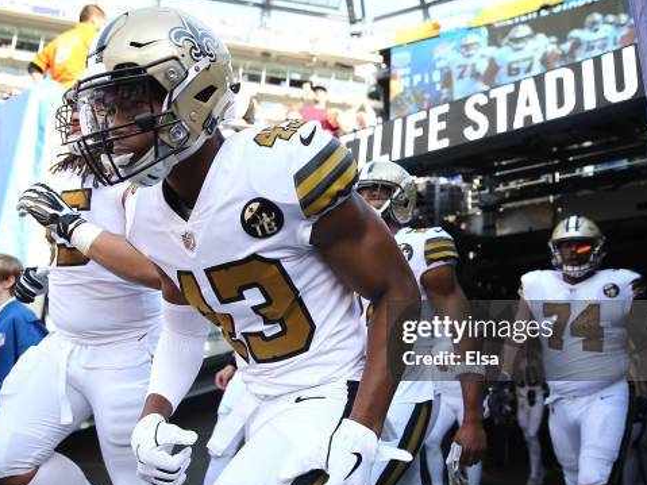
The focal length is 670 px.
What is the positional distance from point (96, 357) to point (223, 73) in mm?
1631

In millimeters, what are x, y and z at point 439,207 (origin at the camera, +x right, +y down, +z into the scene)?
(1359, -411, 7876)

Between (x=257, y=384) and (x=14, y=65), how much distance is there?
39599mm

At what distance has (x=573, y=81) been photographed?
183 inches

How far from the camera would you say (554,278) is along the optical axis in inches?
169

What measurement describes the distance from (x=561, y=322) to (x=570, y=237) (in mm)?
556

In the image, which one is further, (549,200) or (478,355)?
(549,200)

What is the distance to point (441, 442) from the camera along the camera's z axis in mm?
5823

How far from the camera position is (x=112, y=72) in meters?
1.62

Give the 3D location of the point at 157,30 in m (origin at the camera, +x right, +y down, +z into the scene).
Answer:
(-0.42, -0.54, 1.69)

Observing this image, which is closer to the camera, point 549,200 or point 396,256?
point 396,256

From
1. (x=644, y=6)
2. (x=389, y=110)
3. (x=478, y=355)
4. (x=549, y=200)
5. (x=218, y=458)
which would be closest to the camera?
(x=644, y=6)

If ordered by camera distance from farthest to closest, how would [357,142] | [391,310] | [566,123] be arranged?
[357,142] > [566,123] > [391,310]

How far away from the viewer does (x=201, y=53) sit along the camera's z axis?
5.67 ft

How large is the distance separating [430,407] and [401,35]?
13.1 metres

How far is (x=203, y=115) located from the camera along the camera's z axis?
1713 mm

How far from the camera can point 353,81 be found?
4132 centimetres

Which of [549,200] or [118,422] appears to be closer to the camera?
[118,422]

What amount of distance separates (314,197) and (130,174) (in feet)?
1.54

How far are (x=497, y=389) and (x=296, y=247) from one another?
5299 mm

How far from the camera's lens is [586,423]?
366 centimetres

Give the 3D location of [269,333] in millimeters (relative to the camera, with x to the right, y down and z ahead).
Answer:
(-138, 231, 1704)

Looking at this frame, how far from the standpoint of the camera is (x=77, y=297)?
9.70 ft
